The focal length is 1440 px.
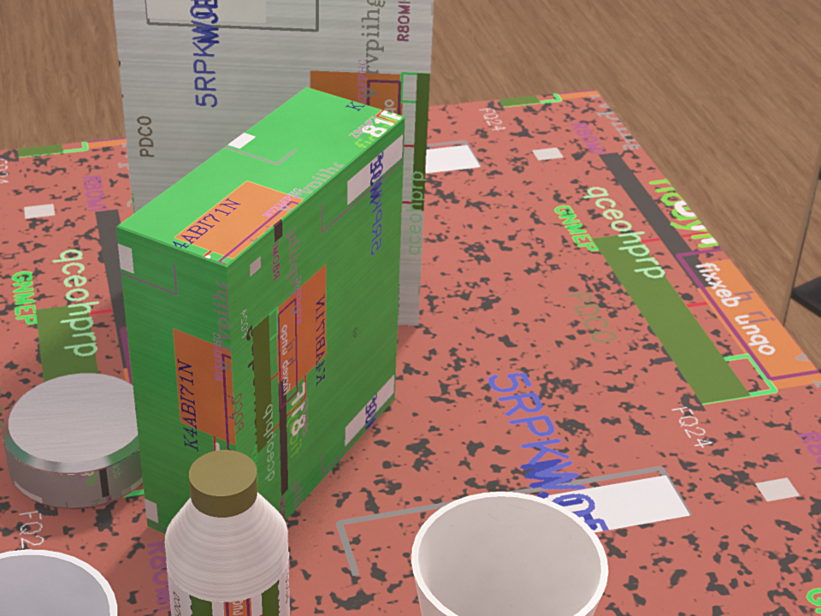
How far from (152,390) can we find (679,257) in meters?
0.446

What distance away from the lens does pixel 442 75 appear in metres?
3.135

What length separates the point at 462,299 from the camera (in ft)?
3.195

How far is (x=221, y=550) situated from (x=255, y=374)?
0.340 ft

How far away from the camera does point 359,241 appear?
769mm

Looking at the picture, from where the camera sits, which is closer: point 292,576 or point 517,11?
point 292,576

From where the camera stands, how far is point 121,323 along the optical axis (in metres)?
0.940

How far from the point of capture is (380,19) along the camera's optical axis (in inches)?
32.23

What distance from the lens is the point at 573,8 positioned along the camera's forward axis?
11.273ft

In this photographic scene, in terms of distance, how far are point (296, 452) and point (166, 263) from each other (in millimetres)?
157

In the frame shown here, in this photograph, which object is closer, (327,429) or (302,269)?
(302,269)

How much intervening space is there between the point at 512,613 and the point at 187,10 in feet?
1.250

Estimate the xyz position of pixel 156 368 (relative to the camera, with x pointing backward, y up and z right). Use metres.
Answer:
(-0.715, -0.030, -0.127)

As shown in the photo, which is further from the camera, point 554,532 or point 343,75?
point 343,75

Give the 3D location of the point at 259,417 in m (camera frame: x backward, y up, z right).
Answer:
(-0.729, -0.056, -0.077)

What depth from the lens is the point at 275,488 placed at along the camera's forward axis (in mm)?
774

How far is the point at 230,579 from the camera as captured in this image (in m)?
0.640
